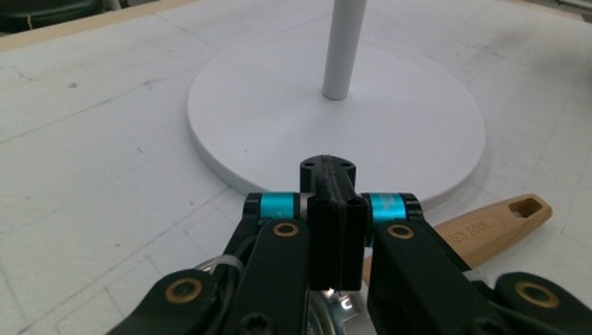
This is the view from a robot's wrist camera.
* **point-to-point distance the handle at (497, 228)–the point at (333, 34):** 141 millimeters
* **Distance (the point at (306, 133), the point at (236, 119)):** 46 millimeters
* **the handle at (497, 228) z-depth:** 141 millimeters
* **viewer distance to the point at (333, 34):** 188 millimeters
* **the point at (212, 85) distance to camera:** 220 millimeters
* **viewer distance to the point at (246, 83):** 226 millimeters
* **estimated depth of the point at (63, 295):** 125 millimeters
